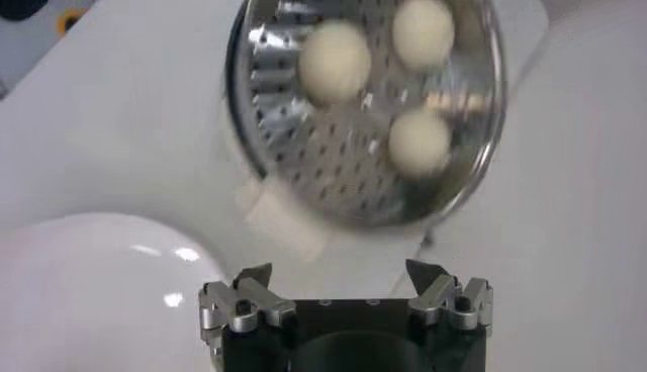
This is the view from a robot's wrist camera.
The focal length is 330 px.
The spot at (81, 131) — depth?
392 millimeters.
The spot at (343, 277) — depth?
550 millimeters.
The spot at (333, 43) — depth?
317 millimeters.
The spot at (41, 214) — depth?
381 millimeters.
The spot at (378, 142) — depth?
388 millimeters.
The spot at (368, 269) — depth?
569 millimeters.
